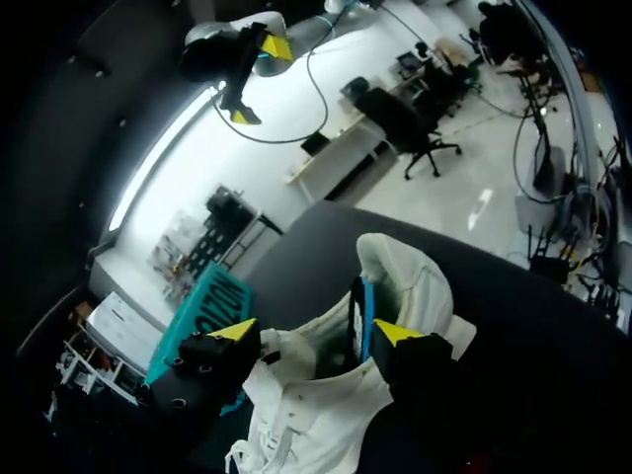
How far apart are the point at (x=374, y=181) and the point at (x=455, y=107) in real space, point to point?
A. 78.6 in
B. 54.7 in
A.
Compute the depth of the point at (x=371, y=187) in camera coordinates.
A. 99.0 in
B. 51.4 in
A.
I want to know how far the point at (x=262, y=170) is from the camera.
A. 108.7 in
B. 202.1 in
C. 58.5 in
A.
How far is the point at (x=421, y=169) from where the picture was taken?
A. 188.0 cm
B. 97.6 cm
A.
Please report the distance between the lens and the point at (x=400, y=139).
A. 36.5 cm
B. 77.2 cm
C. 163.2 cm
C.
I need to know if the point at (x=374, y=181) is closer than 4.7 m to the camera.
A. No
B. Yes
B.
